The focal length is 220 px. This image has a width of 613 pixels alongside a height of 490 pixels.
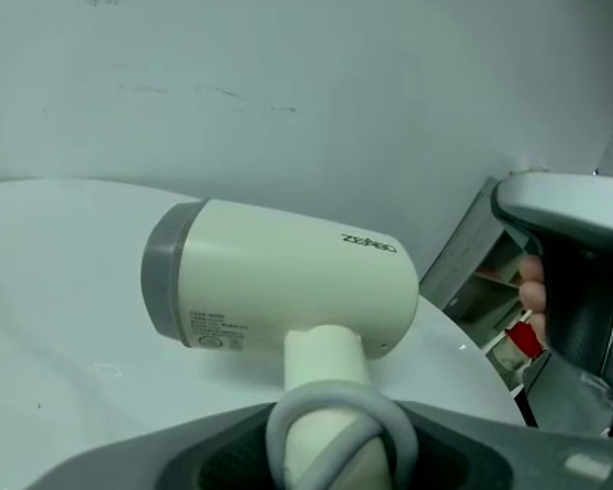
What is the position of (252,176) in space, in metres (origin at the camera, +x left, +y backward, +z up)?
(0.097, -0.406, 0.124)

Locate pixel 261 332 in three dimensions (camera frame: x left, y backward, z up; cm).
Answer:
(2.1, -9.5, -3.9)

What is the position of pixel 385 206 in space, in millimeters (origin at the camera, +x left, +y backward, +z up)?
(-182, -506, 94)

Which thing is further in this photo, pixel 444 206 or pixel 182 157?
pixel 444 206

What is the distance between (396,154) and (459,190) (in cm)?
23.4

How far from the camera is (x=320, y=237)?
10.2cm

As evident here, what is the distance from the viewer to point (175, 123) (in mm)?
329

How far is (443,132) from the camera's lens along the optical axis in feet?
1.468

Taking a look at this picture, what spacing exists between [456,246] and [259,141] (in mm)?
588

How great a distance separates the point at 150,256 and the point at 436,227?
64.9 centimetres

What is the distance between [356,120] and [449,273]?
498mm

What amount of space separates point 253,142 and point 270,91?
0.293 ft

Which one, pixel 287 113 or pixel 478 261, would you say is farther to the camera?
pixel 478 261

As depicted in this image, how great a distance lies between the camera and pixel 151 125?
0.317 metres

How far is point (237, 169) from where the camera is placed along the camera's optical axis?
39.3 centimetres

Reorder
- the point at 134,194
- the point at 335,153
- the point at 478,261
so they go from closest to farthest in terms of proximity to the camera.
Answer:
1. the point at 134,194
2. the point at 335,153
3. the point at 478,261

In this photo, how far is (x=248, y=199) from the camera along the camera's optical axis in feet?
1.386

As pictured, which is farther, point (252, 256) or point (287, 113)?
point (287, 113)

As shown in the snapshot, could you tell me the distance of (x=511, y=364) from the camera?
2.153ft

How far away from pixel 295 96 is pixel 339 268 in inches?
14.74

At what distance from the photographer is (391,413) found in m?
0.053

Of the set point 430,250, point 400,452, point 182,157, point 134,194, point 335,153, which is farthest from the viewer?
point 430,250

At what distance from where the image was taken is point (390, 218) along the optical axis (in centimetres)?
52.4
